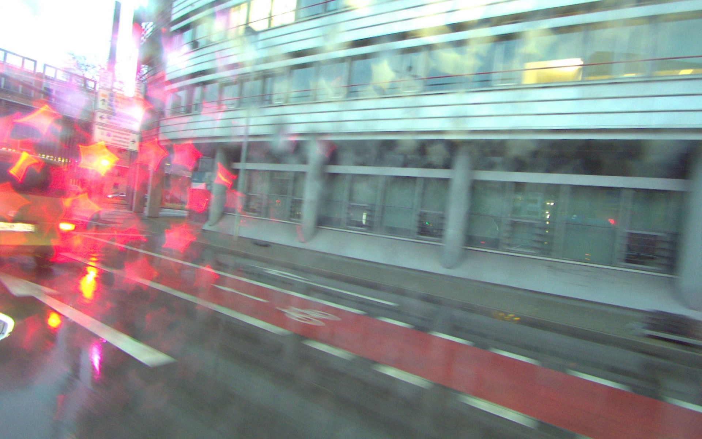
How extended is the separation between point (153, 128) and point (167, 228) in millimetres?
5661

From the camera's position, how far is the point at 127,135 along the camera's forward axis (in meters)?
20.4

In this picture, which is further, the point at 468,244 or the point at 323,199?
the point at 323,199

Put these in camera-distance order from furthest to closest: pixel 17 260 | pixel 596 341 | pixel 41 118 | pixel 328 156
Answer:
pixel 41 118 > pixel 328 156 > pixel 596 341 > pixel 17 260

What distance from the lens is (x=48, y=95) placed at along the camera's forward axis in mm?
18004

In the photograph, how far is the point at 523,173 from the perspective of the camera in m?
11.2

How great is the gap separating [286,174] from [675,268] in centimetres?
1415

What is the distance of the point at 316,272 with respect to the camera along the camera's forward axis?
1090 cm

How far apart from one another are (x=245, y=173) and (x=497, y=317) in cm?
1362

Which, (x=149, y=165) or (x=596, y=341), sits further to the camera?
(x=149, y=165)

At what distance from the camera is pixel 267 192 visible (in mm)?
17140

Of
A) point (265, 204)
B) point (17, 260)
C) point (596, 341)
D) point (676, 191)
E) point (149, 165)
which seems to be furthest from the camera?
point (149, 165)

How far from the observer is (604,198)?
10.6 metres

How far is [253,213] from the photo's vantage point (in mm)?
20218

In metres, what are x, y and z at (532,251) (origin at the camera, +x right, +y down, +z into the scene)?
(5.61, 0.67, 11.21)

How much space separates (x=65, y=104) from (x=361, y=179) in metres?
16.1

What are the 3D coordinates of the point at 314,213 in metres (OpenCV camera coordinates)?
(-1.55, -0.60, 14.65)

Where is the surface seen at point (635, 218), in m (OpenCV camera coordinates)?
(8.03, -0.30, 10.24)

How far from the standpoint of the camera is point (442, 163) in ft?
41.6

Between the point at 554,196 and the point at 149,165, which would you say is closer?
the point at 554,196

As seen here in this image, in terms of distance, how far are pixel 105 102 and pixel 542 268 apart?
22311 mm

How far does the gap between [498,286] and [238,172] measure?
13.6 metres

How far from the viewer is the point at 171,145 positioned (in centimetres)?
2163
